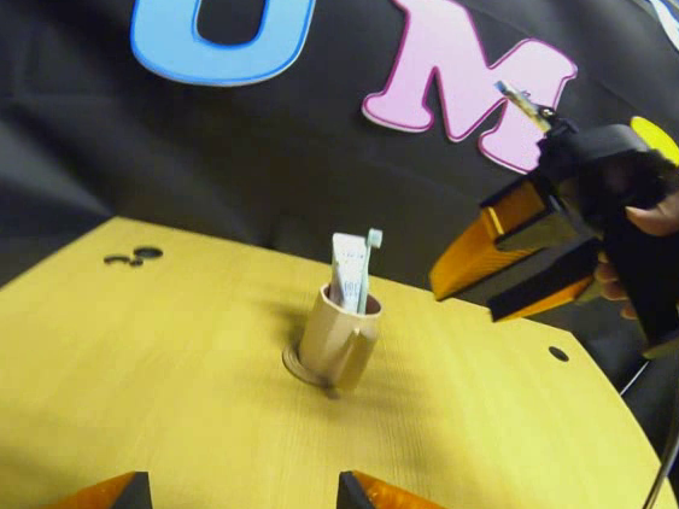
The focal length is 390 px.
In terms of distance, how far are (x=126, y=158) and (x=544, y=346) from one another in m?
0.893

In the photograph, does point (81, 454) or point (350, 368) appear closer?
point (81, 454)

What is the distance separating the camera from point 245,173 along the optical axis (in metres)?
0.638

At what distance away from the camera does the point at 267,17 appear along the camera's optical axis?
1.604 feet

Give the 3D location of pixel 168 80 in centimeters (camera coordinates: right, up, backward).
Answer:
(-25.0, 33.1, -52.2)

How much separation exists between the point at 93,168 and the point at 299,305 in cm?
46.2

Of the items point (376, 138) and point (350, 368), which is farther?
point (376, 138)

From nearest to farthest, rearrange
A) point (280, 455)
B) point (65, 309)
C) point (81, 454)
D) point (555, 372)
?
point (81, 454) < point (280, 455) < point (65, 309) < point (555, 372)

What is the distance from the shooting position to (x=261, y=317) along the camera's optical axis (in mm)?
510

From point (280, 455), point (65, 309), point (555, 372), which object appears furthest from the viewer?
point (555, 372)

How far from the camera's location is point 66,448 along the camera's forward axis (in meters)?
0.210

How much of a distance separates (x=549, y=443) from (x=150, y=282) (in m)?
0.622

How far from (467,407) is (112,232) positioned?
26.08 inches

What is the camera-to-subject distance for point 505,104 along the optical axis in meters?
0.598

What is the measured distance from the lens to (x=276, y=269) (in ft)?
2.217

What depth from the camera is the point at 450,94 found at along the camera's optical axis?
1.926 ft

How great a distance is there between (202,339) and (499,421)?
0.398 m

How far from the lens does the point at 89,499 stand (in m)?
0.085

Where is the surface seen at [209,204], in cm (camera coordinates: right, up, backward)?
(-22.9, 10.7, -66.4)

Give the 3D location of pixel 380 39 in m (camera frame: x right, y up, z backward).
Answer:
(0.088, 0.393, -0.532)

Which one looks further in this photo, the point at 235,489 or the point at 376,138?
the point at 376,138

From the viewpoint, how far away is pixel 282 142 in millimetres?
613

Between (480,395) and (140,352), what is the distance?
1.434 feet
